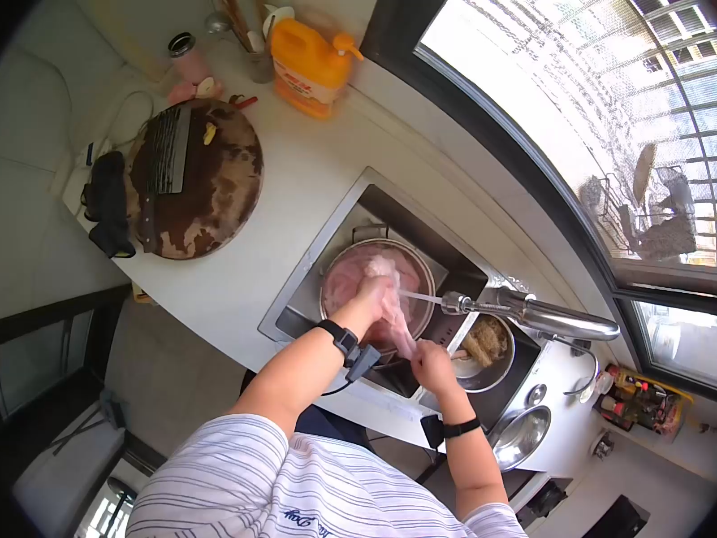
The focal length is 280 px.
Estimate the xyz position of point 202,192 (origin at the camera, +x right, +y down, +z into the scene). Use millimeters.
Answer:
(-298, -144, 450)

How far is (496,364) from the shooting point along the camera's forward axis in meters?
0.73

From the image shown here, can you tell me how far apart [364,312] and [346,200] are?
0.743 ft

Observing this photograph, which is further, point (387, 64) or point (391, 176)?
point (391, 176)

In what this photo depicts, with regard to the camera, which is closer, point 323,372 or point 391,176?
point 323,372

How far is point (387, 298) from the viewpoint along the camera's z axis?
1.741 feet

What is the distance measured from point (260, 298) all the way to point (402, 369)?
439mm

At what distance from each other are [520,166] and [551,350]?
613 millimetres

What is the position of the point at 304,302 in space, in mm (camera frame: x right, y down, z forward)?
(-145, 91, 734)

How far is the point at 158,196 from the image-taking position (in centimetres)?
42.5

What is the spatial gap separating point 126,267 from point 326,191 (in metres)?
0.49

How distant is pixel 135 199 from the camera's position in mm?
415

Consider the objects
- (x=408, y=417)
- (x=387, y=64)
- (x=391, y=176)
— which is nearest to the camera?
(x=387, y=64)

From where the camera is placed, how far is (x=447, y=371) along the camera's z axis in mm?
480

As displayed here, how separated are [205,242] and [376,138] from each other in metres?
0.39

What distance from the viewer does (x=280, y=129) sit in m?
0.49

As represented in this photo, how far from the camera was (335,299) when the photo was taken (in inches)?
29.04

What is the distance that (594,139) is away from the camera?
18.68 inches

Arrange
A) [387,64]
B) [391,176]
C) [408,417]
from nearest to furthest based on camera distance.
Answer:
1. [387,64]
2. [391,176]
3. [408,417]

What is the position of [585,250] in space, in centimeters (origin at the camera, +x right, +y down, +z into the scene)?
(48.3, -3.8, 43.9)

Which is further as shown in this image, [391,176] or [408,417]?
[408,417]

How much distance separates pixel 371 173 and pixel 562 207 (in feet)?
1.29

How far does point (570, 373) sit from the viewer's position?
2.369ft
